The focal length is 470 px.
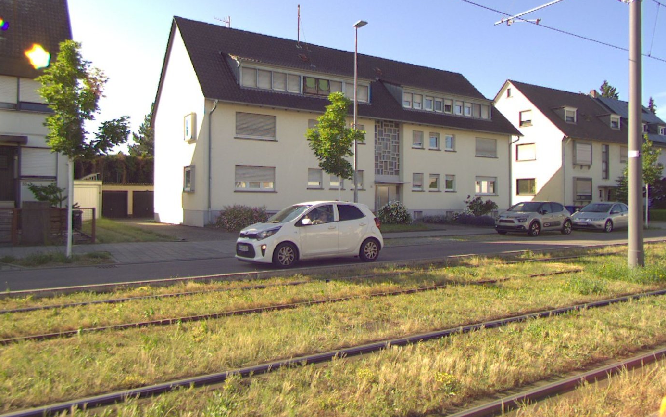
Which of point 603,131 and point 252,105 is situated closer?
point 252,105

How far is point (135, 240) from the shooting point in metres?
15.1

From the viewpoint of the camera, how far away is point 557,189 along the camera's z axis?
4029cm

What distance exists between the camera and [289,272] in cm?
926

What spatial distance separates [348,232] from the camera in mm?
11445

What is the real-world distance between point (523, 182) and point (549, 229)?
21.6 metres

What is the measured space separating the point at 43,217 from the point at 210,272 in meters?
8.12

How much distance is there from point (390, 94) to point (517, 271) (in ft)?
75.7

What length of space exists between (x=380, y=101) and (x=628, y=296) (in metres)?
23.6

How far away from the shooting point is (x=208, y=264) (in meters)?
10.8

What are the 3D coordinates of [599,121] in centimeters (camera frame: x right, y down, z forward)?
(2425, -774, 4578)

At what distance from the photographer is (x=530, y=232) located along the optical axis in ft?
70.6

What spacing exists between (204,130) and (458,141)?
728 inches

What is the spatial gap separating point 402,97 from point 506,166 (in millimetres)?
10793

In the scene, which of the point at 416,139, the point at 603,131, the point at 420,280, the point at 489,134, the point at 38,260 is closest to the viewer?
the point at 420,280

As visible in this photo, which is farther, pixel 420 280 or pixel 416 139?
pixel 416 139

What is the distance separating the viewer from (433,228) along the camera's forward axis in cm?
2262

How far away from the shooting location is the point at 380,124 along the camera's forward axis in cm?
2984

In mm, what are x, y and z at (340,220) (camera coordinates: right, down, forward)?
(143, 278, 11375)

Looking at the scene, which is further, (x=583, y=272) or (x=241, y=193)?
(x=241, y=193)

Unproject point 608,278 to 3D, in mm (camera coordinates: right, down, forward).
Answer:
(5076, 1228, 9429)

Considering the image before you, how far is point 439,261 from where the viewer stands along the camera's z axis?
11298 millimetres

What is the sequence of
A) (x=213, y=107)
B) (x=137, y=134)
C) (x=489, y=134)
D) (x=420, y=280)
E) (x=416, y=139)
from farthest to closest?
(x=137, y=134) → (x=489, y=134) → (x=416, y=139) → (x=213, y=107) → (x=420, y=280)
